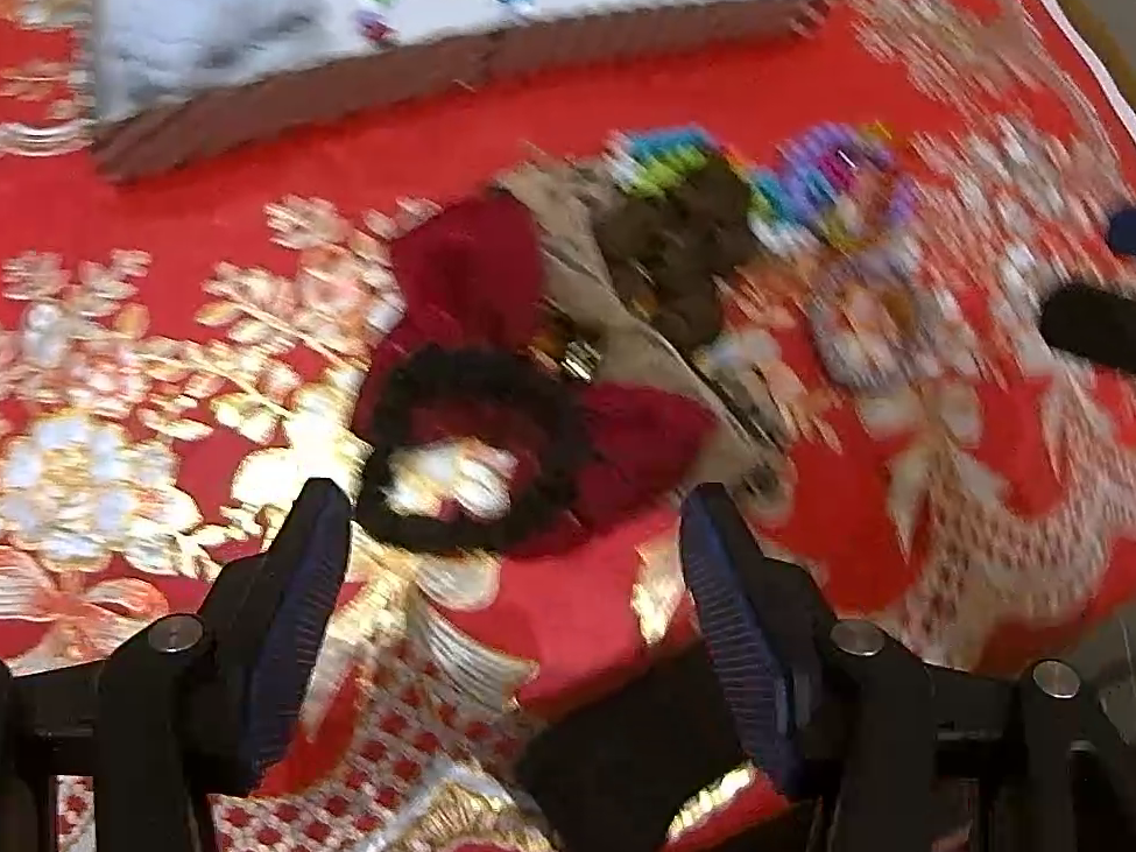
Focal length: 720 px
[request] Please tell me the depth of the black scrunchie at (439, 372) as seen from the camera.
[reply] 19.5 centimeters
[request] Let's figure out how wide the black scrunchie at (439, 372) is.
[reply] 6.1 centimeters
